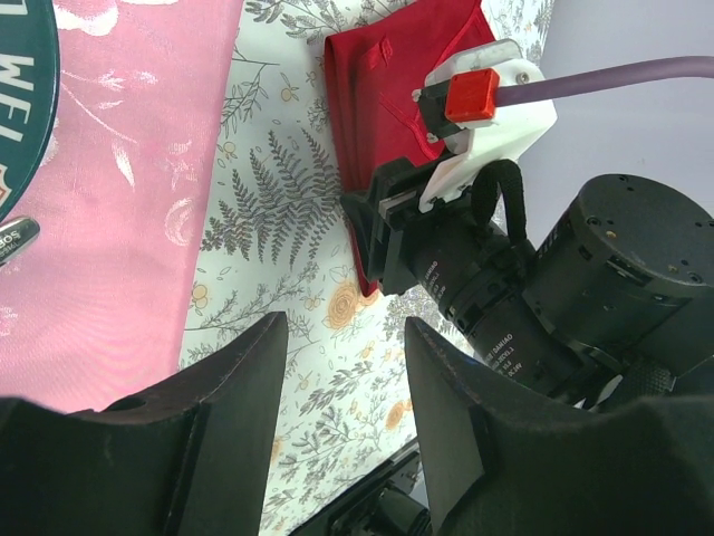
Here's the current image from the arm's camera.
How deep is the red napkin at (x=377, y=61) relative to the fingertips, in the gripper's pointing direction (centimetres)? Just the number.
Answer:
21.0
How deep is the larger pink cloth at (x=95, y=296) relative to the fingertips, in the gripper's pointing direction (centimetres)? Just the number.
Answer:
5.0
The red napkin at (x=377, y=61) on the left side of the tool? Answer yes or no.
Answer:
No
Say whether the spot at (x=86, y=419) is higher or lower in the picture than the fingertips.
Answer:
Lower
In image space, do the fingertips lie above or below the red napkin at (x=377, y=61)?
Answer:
Below
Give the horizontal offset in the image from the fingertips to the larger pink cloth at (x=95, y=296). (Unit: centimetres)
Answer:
left: 12.8
